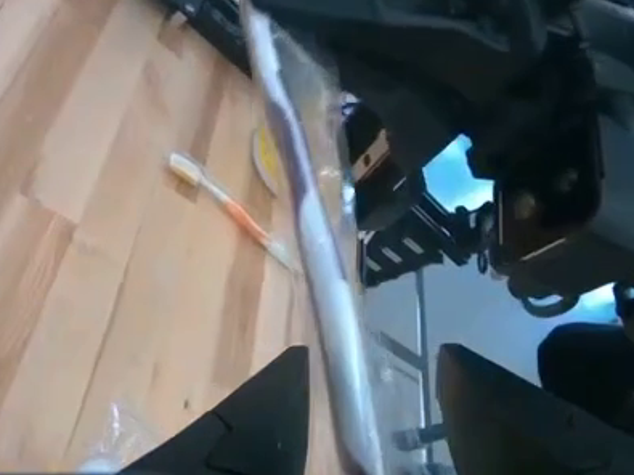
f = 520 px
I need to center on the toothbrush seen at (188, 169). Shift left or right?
left
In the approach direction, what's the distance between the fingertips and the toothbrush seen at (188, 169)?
14.7 inches
